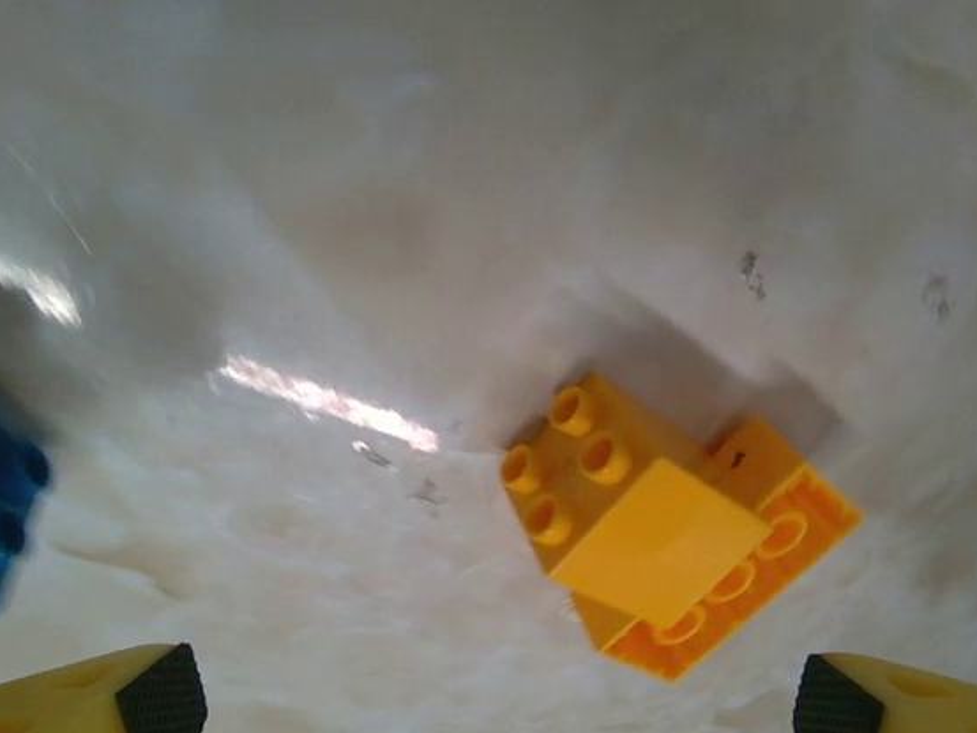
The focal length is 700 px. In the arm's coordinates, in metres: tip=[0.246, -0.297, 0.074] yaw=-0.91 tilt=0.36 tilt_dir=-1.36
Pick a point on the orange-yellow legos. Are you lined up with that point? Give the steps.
Orange-yellow legos: at (674, 530)
Where the gripper would land: (405, 439)
Offset right in the image: about 0.044 m
Offset up in the image: about -0.009 m
Image right, in the arm's axes = (cos(yaw), sin(yaw)) = (cos(-0.91), sin(-0.91)) = (0.614, -0.790)
Image up, in the arm's axes = (-sin(yaw), cos(yaw)) = (0.790, 0.614)
Move = offset right * image right + offset up * image up = 0.044 * (0.614, -0.790) + (-0.009) * (0.790, 0.614) = (0.020, -0.040) m
Target = tip + move = (0.246, -0.297) + (0.020, -0.040) = (0.266, -0.337) m
Distance to move = sqrt(0.020^2 + (-0.040)^2) = 0.045 m
Lined up (within 0.02 m)? 0.045 >= 0.02, so no
